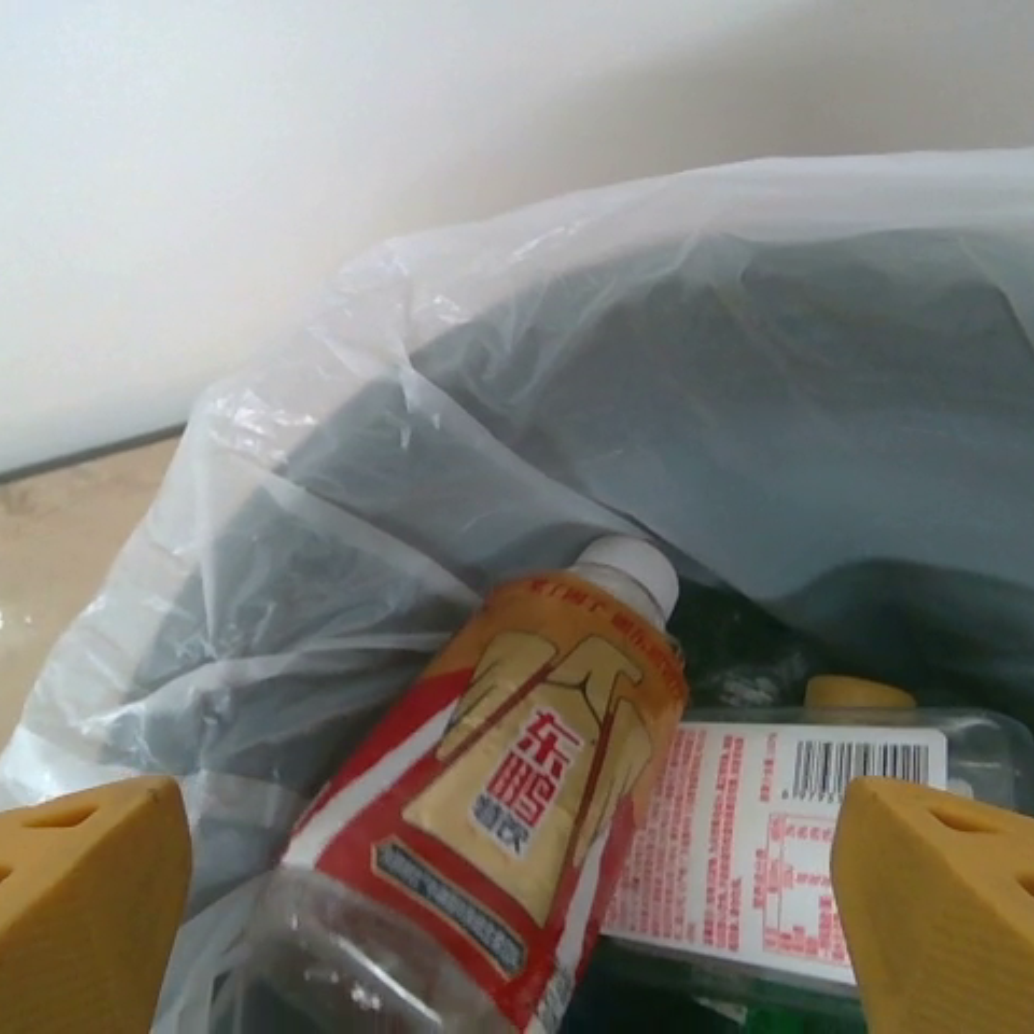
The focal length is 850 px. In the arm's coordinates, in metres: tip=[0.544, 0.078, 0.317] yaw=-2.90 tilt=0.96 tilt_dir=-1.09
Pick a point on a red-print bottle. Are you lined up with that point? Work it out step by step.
Red-print bottle: pixel (791, 851)
Going straight down, the gripper lands at: (683, 873)
Offset right in the picture ≈ 0.025 m
Offset up in the picture ≈ 0.004 m
Picture right, in the arm's axes = (cos(yaw), sin(yaw)) = (cos(-2.90), sin(-2.90)) = (-0.971, -0.239)
Picture up, in the arm's axes = (-sin(yaw), cos(yaw)) = (0.239, -0.971)
Move = offset right × picture right + offset up × picture up = 0.025 × (-0.971, -0.239) + 0.004 × (0.239, -0.971) = (-0.023, -0.010) m
Goal = tip + move = (0.544, 0.078) + (-0.023, -0.010) = (0.521, 0.068) m
Distance to move = √((-0.023)² + (-0.010)²) = 0.025 m
Lined up (within 0.02 m)? 0.025 ≥ 0.02, so no
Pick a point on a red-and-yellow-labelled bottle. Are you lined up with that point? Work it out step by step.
Red-and-yellow-labelled bottle: pixel (511, 798)
Going straight down, the gripper lands at: (683, 873)
Offset right in the picture ≈ -0.025 m
Offset up in the picture ≈ 0.012 m
Picture right, in the arm's axes = (cos(yaw), sin(yaw)) = (cos(-2.90), sin(-2.90)) = (-0.971, -0.239)
Picture up, in the arm's axes = (-sin(yaw), cos(yaw)) = (0.239, -0.971)
Move = offset right × picture right + offset up × picture up = -0.025 × (-0.971, -0.239) + 0.012 × (0.239, -0.971) = (0.027, -0.006) m
Goal = tip + move = (0.544, 0.078) + (0.027, -0.006) = (0.571, 0.072) m
Distance to move = √(0.027² + (-0.006)²) = 0.028 m
Lined up (within 0.02 m)? 0.028 ≥ 0.02, so no
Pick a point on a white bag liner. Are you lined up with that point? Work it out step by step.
White bag liner: pixel (576, 281)
Going straight down, the gripper lands at: (683, 873)
Offset right in the picture ≈ 0.004 m
Offset up in the picture ≈ 0.098 m
Picture right, in the arm's axes = (cos(yaw), sin(yaw)) = (cos(-2.90), sin(-2.90)) = (-0.971, -0.239)
Picture up, in the arm's axes = (-sin(yaw), cos(yaw)) = (0.239, -0.971)
Move = offset right × picture right + offset up × picture up = 0.004 × (-0.971, -0.239) + 0.098 × (0.239, -0.971) = (0.020, -0.096) m
Goal = tip + move = (0.544, 0.078) + (0.020, -0.096) = (0.564, -0.018) m
Distance to move = √(0.020² + (-0.096)²) = 0.098 m
Lined up (within 0.02 m)? 0.098 ≥ 0.02, so no
